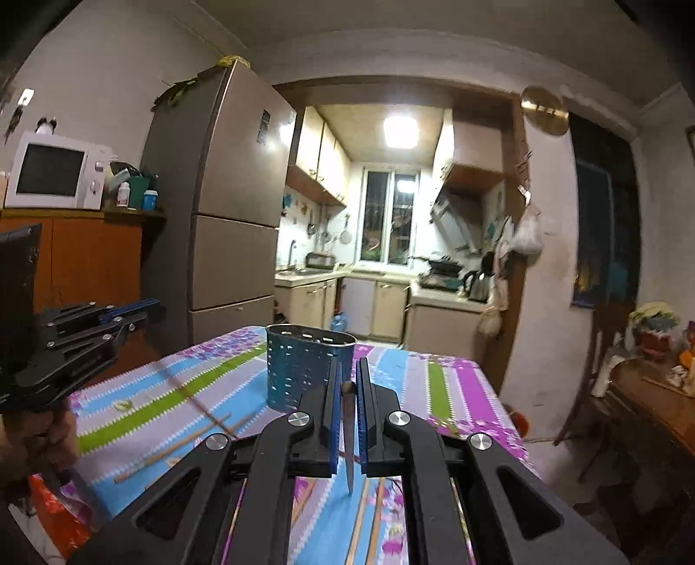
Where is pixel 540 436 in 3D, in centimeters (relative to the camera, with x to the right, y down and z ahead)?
(127.5, 91.9, 122.6)

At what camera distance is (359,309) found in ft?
10.505

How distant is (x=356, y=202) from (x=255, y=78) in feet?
8.949

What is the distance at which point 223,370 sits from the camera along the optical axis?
53.9cm

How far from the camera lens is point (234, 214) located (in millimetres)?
988

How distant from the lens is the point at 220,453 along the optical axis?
0.201ft

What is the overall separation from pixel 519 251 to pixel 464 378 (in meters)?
0.890

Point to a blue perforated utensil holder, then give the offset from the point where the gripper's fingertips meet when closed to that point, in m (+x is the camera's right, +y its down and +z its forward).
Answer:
[300,370], offset (-0.073, 0.080, 0.278)

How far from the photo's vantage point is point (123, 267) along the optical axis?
73.7 centimetres

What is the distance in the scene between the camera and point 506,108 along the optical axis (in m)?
1.136

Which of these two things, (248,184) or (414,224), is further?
(414,224)

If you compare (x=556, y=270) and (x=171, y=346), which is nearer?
(x=171, y=346)

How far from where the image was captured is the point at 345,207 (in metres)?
3.515

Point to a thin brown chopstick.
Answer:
(347,430)

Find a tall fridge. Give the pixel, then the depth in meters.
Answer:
(235,217), 0.991 meters

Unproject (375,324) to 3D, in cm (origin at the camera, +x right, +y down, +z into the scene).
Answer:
(35.2, 33.6, 319.7)

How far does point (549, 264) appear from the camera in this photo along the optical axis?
113.2 cm

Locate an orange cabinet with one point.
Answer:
[87, 260]

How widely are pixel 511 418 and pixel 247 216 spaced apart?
1.604 m

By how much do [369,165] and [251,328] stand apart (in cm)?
326.2

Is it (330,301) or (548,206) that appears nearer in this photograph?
(548,206)
